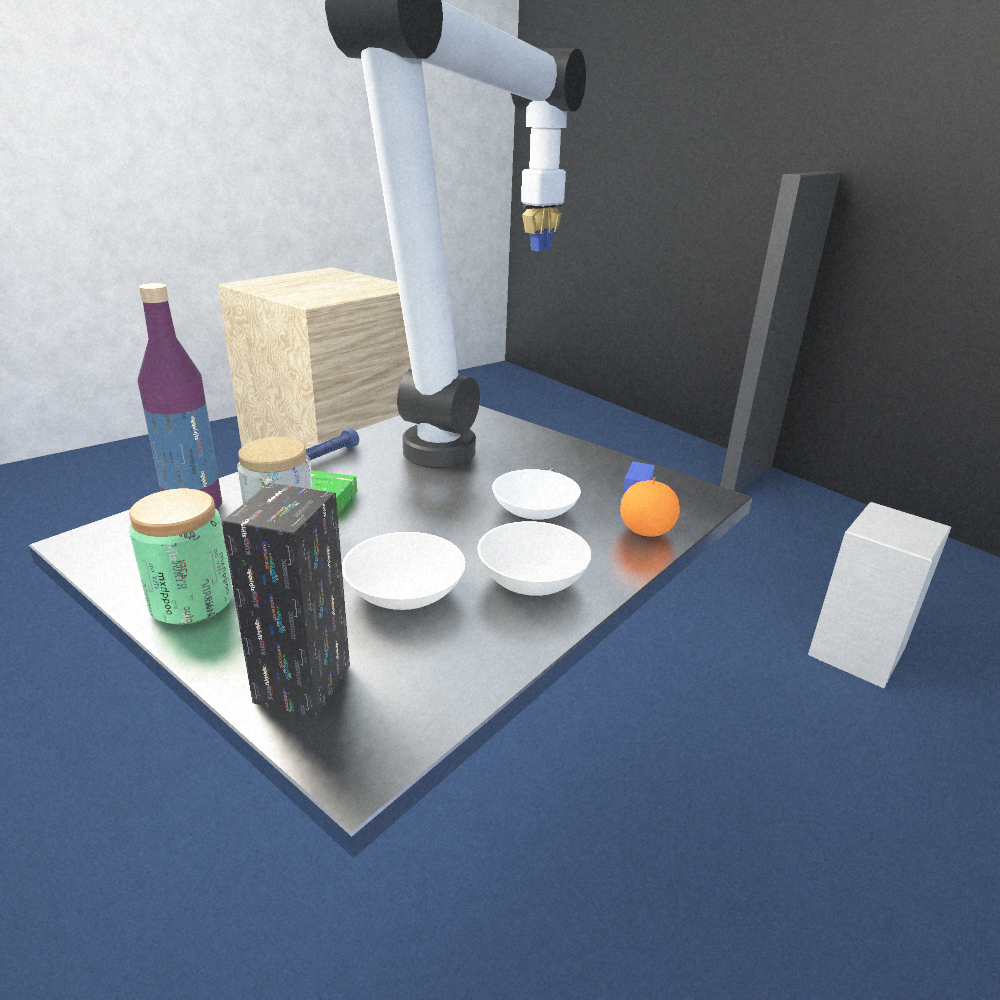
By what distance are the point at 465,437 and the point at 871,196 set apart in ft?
7.36

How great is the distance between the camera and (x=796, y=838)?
5.011 ft

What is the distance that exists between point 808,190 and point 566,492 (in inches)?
79.25

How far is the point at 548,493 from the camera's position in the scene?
1055 mm

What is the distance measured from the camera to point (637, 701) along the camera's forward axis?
6.149ft

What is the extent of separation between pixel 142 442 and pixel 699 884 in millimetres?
2876

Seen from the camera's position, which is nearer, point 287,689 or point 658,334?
point 287,689

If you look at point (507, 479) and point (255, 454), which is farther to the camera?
point (507, 479)

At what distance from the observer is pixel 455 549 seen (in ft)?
2.80

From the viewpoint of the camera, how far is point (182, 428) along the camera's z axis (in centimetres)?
91.7

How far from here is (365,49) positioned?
823 mm

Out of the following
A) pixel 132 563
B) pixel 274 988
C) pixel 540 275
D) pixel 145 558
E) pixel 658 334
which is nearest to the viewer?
pixel 145 558

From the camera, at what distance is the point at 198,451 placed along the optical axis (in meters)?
0.94

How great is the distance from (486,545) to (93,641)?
163.7cm

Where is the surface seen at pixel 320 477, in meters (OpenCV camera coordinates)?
(-0.260, -0.033, 1.035)

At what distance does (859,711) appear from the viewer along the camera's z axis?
187.1 centimetres

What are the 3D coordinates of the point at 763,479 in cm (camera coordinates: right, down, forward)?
(114.4, -8.9, 309.7)
